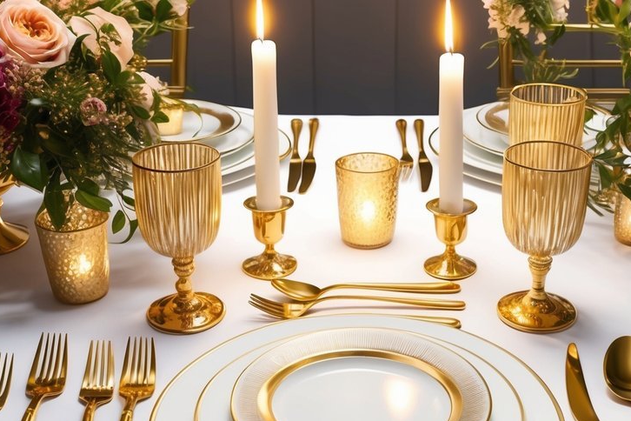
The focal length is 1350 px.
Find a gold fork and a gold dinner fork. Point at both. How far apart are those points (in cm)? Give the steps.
Gold fork: pixel (309, 304), depth ~ 124.0 cm
Gold dinner fork: pixel (132, 396), depth ~ 108.6 cm
Difference across the image ~ 16.0 cm
Depth difference = 124.0 - 108.6 = 15.4 cm
Straight-line distance = sqrt(difference across the image**2 + depth difference**2) = sqrt(16.0**2 + 15.4**2) = 22.2 cm
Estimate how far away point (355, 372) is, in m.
1.076
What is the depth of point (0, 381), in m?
1.106
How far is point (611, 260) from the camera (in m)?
1.325
